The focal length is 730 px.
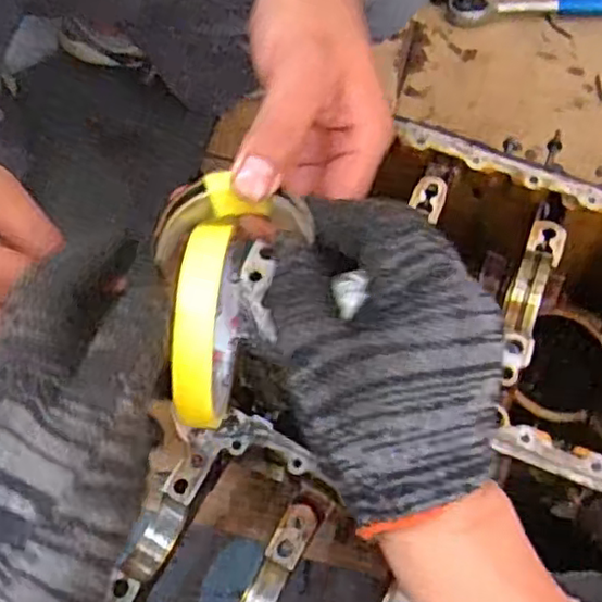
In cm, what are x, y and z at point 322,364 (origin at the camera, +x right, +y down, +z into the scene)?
(0.8, 2.4, 27.6)

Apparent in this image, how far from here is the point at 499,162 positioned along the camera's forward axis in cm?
58.4

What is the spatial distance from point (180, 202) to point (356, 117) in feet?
0.28

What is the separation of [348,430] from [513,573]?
0.271 feet

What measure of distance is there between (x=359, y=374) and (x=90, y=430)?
95 mm

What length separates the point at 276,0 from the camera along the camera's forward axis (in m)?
0.32

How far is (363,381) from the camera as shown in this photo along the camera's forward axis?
0.27 meters

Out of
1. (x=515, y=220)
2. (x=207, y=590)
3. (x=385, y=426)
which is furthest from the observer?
(x=207, y=590)

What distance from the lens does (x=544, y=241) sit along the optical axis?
545 millimetres

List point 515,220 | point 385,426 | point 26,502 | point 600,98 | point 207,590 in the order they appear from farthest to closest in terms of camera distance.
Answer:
point 600,98
point 207,590
point 515,220
point 385,426
point 26,502

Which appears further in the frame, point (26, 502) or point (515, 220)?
point (515, 220)

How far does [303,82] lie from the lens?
30.0cm

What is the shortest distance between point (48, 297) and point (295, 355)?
99 mm

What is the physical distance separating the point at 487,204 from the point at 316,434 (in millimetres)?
367

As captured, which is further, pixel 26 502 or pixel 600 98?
pixel 600 98

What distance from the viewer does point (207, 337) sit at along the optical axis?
0.29 metres

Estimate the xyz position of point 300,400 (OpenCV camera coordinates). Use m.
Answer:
(0.000, 0.038, 0.282)

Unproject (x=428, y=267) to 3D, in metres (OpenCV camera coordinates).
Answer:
(0.047, -0.012, 0.267)

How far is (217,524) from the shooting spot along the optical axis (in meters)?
0.66

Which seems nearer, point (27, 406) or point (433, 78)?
point (27, 406)

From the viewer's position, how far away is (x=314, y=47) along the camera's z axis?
0.30 metres

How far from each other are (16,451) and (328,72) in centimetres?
18.9

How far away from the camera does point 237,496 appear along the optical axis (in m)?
0.67
